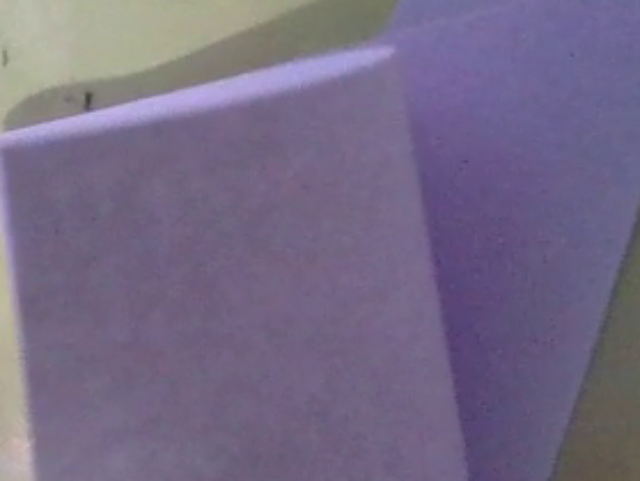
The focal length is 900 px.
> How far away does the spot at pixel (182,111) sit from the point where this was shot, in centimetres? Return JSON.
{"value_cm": 6.3}
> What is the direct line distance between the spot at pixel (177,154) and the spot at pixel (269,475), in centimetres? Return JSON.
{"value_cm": 2.5}
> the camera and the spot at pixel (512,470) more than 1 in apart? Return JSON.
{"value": true}
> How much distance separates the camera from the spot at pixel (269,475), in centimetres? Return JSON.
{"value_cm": 6.6}
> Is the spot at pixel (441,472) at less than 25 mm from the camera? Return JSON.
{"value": false}
